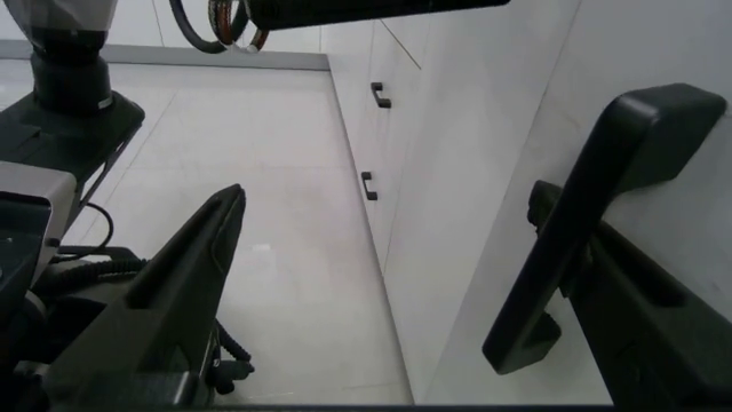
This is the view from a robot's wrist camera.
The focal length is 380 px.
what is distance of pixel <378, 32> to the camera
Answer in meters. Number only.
0.764
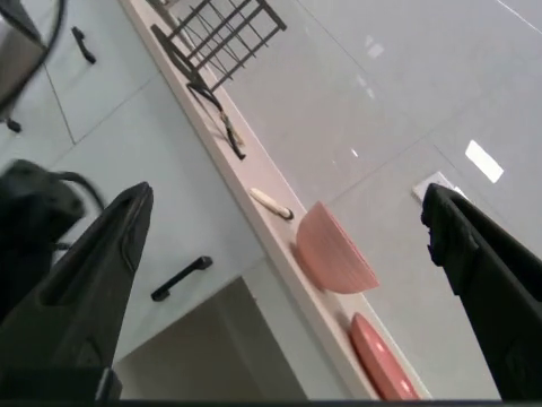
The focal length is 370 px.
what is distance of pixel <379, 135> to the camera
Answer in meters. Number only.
0.910
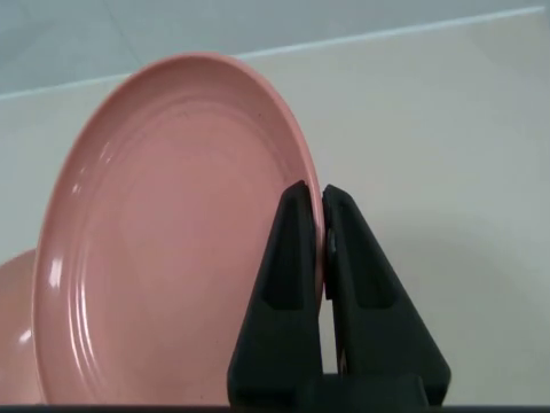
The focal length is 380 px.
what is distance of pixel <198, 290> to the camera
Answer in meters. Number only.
0.150
